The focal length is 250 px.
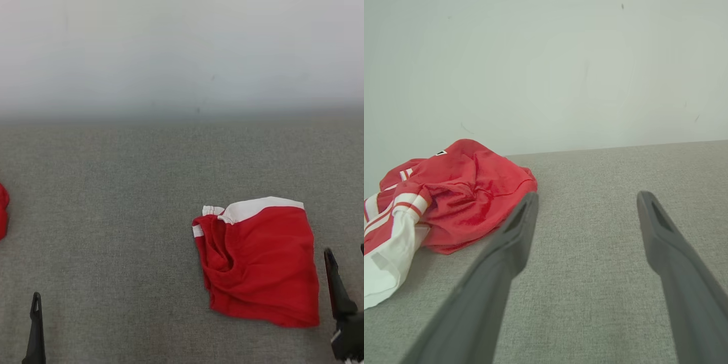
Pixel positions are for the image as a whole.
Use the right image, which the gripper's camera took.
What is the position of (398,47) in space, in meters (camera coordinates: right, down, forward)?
(-0.328, -0.303, 0.607)

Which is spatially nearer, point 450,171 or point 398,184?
point 398,184

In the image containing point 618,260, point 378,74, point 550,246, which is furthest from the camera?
point 378,74

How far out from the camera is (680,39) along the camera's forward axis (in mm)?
501

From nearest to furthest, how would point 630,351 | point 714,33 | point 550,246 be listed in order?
point 630,351 → point 550,246 → point 714,33

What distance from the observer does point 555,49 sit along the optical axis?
1.816 ft

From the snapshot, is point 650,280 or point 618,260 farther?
point 618,260

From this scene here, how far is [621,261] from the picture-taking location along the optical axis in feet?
0.721

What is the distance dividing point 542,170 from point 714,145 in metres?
0.306

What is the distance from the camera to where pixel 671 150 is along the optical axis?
405 mm

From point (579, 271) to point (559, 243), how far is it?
0.133 ft

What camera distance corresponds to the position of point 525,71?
584 millimetres

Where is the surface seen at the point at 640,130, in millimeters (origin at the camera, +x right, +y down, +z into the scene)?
(239, -132, 602)

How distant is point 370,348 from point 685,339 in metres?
0.250

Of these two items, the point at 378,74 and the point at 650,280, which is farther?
the point at 378,74

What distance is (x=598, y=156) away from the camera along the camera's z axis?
1.392ft

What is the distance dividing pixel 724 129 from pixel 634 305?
59.0 cm

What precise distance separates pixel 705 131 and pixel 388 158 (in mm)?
855

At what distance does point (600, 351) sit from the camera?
16.7 centimetres

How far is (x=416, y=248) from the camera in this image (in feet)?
0.907

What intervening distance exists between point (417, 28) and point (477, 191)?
0.488 metres

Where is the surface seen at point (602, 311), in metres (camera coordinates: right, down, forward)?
(0.045, 0.104, 0.187)

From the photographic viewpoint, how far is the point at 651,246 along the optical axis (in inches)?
3.38
